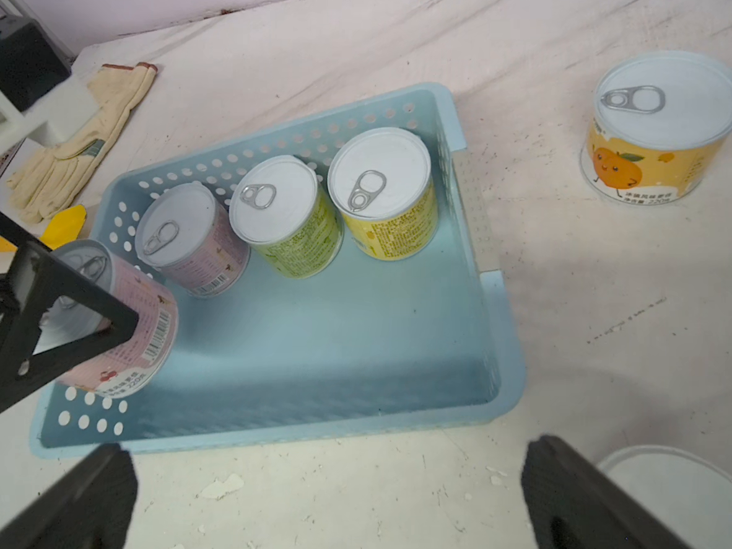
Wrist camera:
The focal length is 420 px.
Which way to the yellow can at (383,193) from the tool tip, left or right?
right
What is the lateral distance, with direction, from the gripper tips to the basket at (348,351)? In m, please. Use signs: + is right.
0.016
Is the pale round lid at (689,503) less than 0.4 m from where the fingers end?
yes
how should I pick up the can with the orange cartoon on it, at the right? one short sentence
Grip it around its sides and keep clear of the pull tab on top.
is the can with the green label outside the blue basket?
No, it's in the basket.
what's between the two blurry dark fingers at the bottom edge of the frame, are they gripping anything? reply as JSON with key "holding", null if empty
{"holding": null}
